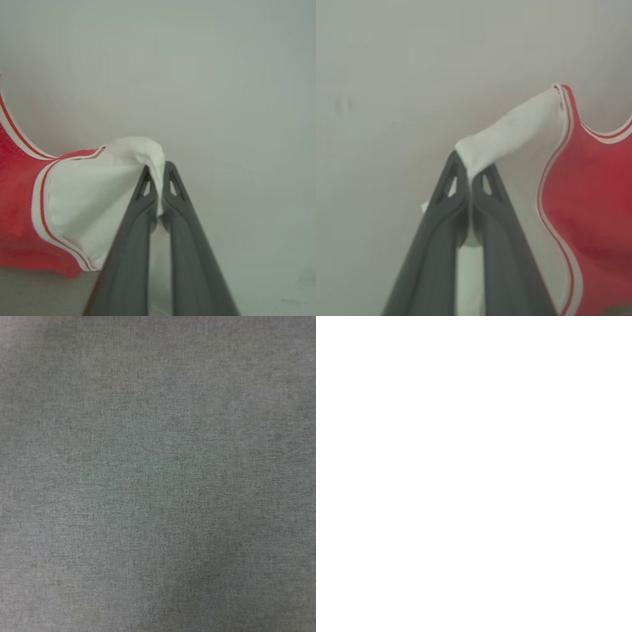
1. How far off is point (546, 3) from whoever took this picture?
A. 28.0 cm B. 53.6 cm
A.
2. Which one is closer up, point (320, 75) or point (390, 208)?
A. point (320, 75) B. point (390, 208)
A.
3. Tell me the distance from the viewpoint to point (427, 69).
A. 13.6 cm B. 28.2 cm
B.
4. Estimate the extra distance from the camera to point (321, 241) compared with point (399, 133).
A. 5.0 cm B. 30.5 cm C. 9.1 cm D. 16.7 cm
A.
5. How much distance separates the camera from point (331, 193)?
A. 32.5 cm B. 54.4 cm C. 11.6 cm D. 19.4 cm
A.
6. Estimate, in the real 3D scene, the distance from point (427, 69) to point (321, 241).
A. 15.9 cm B. 24.4 cm C. 10.4 cm D. 6.8 cm
B.
